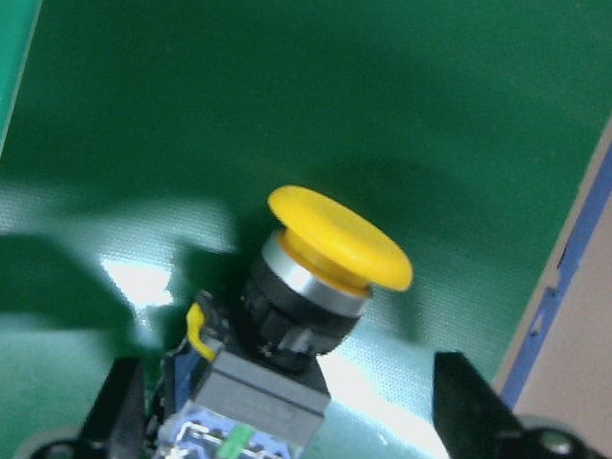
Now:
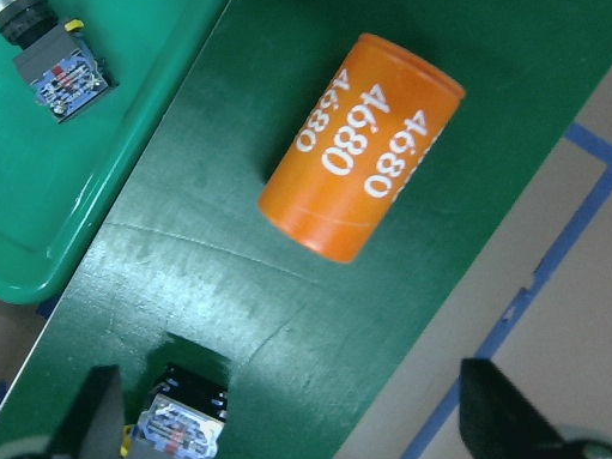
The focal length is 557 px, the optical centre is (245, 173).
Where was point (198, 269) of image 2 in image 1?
hidden
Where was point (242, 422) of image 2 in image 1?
out of view
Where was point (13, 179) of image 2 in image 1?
out of view
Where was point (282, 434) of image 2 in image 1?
out of view
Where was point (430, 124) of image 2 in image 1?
moved
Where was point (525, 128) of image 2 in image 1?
[563, 101]
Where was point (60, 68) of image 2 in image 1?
out of view
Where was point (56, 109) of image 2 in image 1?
out of view
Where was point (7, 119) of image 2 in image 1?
out of view
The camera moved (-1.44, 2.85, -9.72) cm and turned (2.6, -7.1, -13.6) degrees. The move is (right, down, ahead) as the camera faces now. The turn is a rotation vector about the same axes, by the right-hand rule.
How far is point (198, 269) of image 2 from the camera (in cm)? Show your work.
Match in image 1: hidden, so can't triangulate
Estimated depth ~ 25.1 cm
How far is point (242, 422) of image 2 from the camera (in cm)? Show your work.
Match in image 1: out of view, so can't triangulate
Estimated depth ~ 26.2 cm
